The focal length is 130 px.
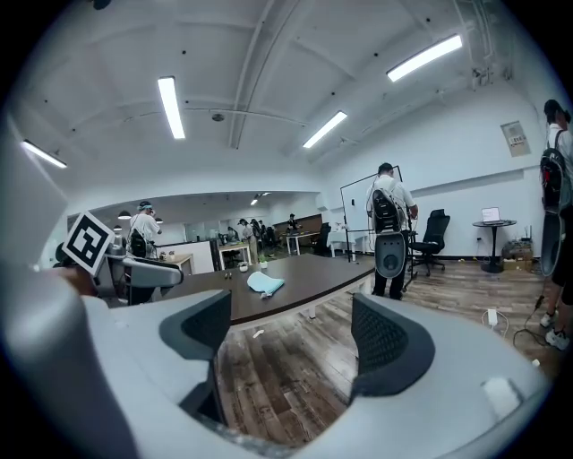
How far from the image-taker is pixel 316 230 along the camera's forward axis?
478.1 cm

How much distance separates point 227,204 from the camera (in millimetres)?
4564

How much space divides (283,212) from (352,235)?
298.0cm

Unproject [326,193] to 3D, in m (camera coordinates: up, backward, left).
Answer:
(1.070, -4.186, -1.191)

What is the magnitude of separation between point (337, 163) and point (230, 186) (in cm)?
302.5

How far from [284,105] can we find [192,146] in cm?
240.9

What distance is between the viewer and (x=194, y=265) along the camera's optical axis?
2.579 metres

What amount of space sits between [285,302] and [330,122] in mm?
2691

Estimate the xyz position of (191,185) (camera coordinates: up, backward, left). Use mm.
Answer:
(972, -2688, 2308)

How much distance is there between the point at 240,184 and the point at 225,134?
1.298m

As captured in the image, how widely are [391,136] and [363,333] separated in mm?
3629

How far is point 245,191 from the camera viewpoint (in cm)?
326.9

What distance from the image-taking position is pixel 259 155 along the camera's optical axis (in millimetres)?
3457

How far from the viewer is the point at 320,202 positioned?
4.302 metres

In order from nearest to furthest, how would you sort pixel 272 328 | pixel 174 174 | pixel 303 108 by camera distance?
pixel 272 328 < pixel 303 108 < pixel 174 174

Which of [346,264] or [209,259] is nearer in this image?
[346,264]

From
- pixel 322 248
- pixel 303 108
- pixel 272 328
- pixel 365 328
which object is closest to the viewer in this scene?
pixel 365 328

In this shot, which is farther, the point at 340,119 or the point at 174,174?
the point at 174,174

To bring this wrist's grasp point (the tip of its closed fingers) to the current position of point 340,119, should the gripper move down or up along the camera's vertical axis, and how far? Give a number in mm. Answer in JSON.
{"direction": "up", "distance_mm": 1899}

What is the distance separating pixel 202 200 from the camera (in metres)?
4.175

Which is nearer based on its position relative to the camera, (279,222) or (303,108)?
(303,108)

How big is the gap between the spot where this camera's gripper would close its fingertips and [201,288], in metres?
0.850

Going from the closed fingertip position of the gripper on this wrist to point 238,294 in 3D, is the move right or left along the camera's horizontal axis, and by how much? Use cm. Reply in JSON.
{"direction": "left", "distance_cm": 24.5}

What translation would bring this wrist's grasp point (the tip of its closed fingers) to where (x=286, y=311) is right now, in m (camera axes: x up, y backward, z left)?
(-0.286, -0.378, 0.006)

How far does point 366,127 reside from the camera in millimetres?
2392

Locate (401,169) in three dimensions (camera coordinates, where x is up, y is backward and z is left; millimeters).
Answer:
(1162, -2175, -2304)

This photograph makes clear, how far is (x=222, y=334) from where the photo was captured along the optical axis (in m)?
0.065
